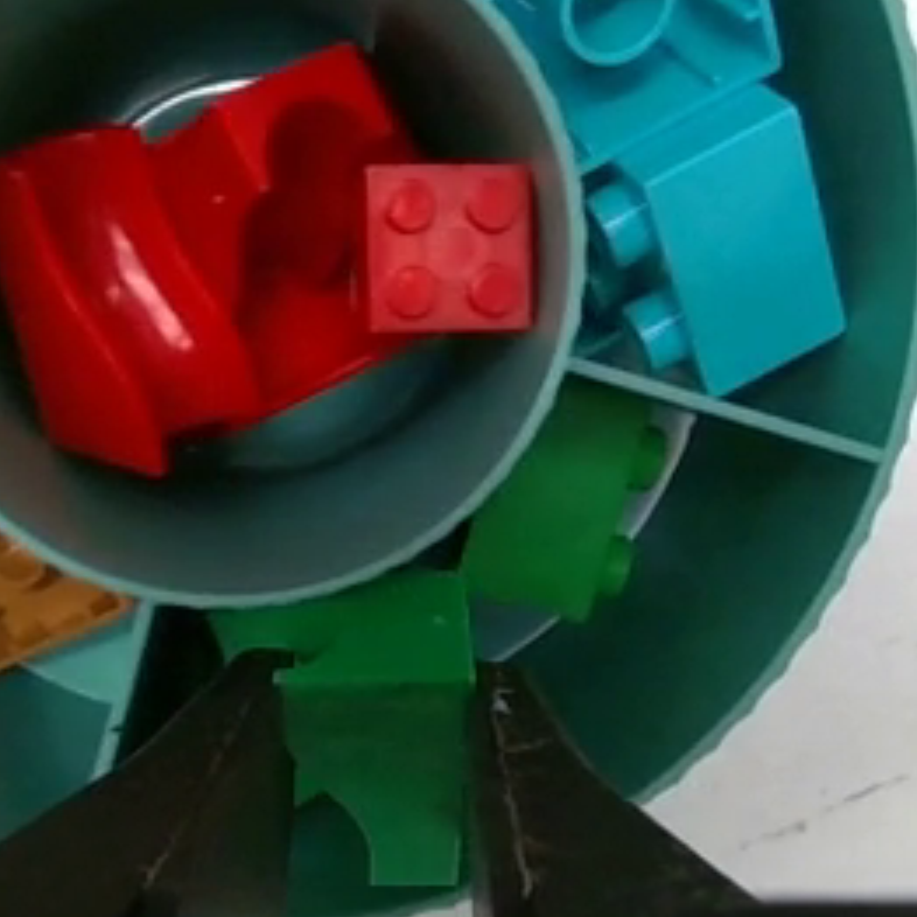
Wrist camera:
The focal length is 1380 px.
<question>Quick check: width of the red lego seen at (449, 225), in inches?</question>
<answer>0.6 in</answer>
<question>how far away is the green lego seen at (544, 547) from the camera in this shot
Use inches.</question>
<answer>7.3 in</answer>
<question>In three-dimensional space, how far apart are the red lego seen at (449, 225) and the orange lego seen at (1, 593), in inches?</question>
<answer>3.9 in</answer>
